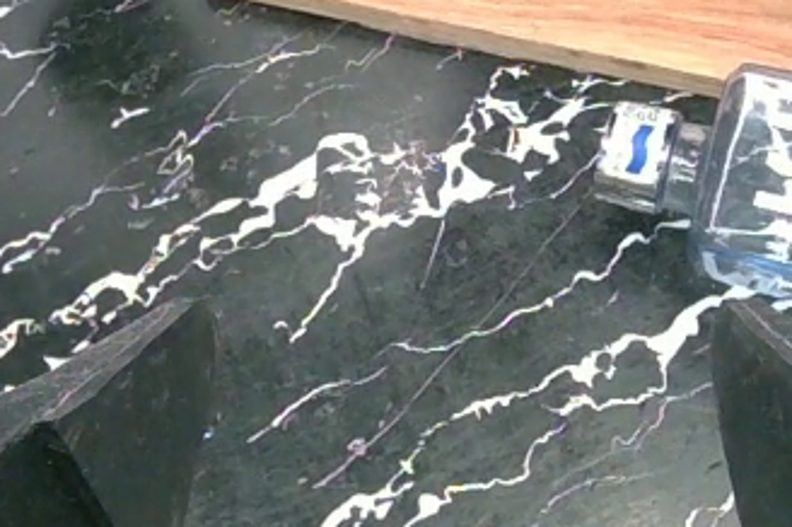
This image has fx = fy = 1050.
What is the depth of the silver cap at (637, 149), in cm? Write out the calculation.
Physical span ≈ 3.2 cm
Opposite edges: (623, 207), (648, 108)
Apparent span = √((648 - 623)² + (207 - 108)²) = 102 px
Distance = focal length · physical span / apparent span = 1050 · 3.2 / 102 = 32.9 cm
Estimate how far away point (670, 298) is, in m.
0.372
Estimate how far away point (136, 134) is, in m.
0.441
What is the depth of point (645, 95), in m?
0.421
